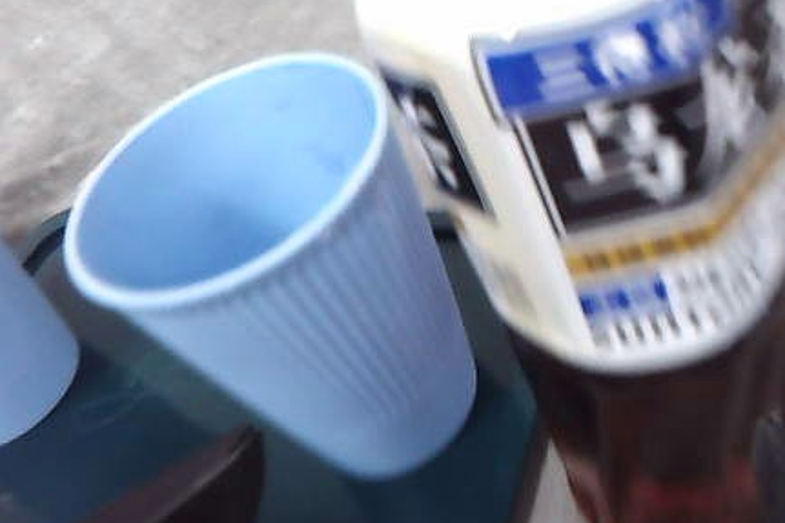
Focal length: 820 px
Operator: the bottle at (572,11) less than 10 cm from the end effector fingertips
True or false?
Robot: true
